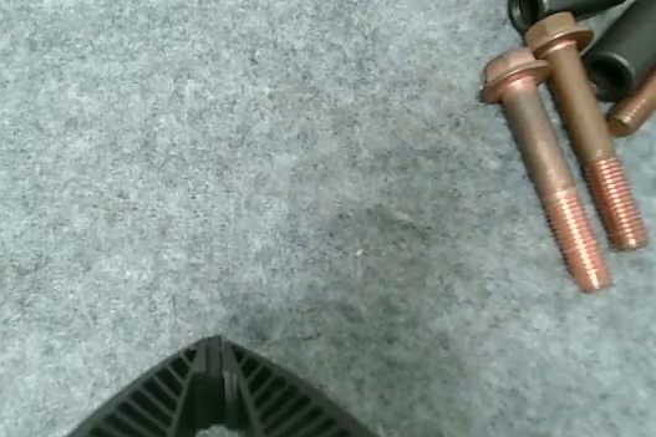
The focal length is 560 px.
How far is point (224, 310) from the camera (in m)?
0.163
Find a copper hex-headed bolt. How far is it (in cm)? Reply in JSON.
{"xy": [513, 75], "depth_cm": 16.9}
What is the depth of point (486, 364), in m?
0.158
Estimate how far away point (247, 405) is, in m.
0.106
